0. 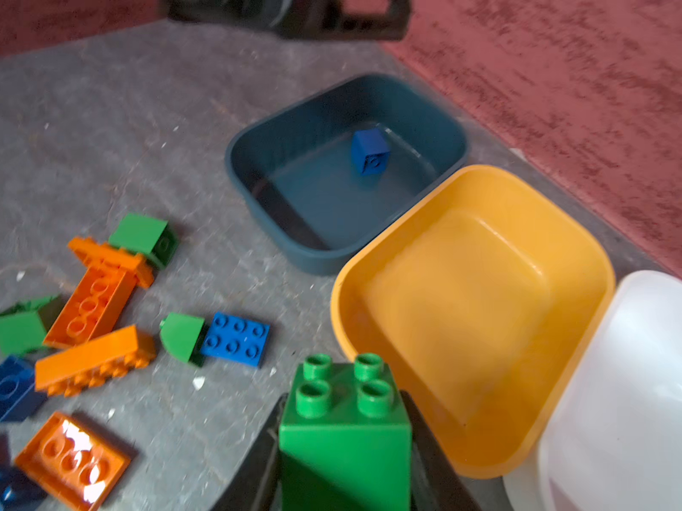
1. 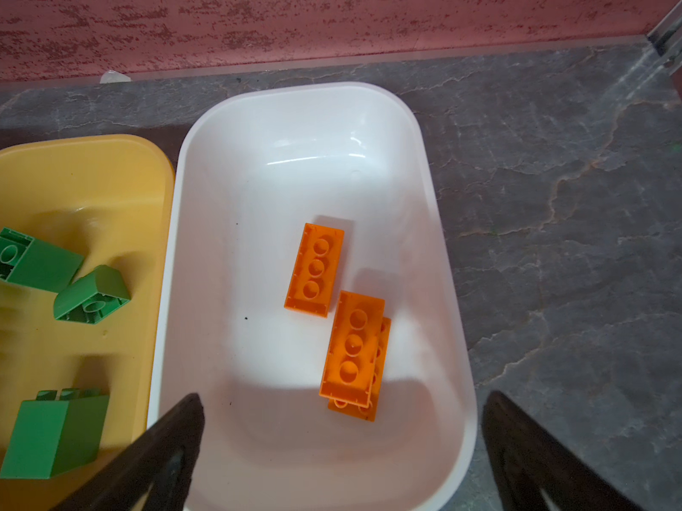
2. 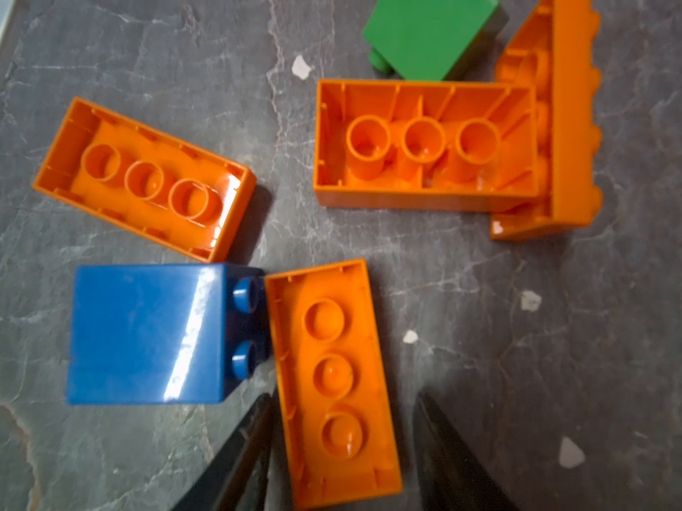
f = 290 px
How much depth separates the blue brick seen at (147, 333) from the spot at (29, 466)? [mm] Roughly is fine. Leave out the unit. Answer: 28
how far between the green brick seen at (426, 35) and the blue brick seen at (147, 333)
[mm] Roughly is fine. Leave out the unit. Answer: 111
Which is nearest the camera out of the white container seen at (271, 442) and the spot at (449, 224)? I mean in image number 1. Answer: white container seen at (271, 442)
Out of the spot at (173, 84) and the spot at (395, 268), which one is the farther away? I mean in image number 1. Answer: spot at (173, 84)
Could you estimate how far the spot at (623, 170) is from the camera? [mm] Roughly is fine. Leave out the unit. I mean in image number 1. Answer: 246
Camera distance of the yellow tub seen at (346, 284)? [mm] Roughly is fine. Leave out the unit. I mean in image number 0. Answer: 234
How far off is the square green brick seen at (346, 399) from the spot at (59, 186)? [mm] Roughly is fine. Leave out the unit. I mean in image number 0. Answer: 397
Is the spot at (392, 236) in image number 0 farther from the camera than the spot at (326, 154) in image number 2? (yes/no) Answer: Yes.
